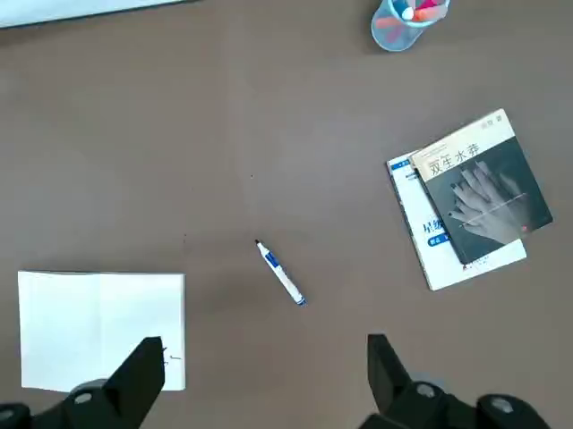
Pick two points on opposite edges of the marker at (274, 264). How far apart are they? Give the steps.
Real size ≈ 13.9 cm
Endpoints: (256, 239), (303, 305)
Size in pixels = √((303 - 256)² + (305 - 239)²) = 81 px
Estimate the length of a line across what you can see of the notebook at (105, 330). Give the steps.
Real size ≈ 28.9 cm
Endpoints: (20, 331), (183, 330)
Size in pixels = √((183 - 20)² + (331 - 330)²) = 163 px
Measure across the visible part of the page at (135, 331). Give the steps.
Real size ≈ 14.3 cm
Endpoints: (102, 332), (184, 331)
Size in pixels = √((184 - 102)² + (332 - 331)²) = 82 px
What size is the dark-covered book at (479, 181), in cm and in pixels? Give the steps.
Real size ≈ 20.8 cm
Endpoints: (455, 132), (509, 242)
Size in pixels = √((509 - 455)² + (242 - 132)²) = 123 px
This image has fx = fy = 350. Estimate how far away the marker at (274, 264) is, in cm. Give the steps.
Depth = focal length · real size / size in pixels = 350 · 13.9 / 81 = 60.1 cm
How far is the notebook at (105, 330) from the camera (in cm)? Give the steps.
Depth = focal length · real size / size in pixels = 350 · 28.9 / 163 = 62.1 cm
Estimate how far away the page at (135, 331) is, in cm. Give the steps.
Depth = focal length · real size / size in pixels = 350 · 14.3 / 82 = 61.0 cm
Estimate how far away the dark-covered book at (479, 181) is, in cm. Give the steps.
Depth = focal length · real size / size in pixels = 350 · 20.8 / 123 = 59.2 cm
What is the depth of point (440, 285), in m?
0.601
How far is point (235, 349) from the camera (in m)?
0.615
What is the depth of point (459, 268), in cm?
59.8
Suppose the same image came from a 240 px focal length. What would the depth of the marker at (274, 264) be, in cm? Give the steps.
Depth = focal length · real size / size in pixels = 240 · 13.9 / 81 = 41.2 cm
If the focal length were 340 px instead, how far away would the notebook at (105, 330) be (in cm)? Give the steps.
Depth = focal length · real size / size in pixels = 340 · 28.9 / 163 = 60.3 cm
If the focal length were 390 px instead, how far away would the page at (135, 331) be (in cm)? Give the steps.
Depth = focal length · real size / size in pixels = 390 · 14.3 / 82 = 68.0 cm
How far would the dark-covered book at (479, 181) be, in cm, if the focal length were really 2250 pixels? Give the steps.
Depth = focal length · real size / size in pixels = 2250 · 20.8 / 123 = 380.5 cm
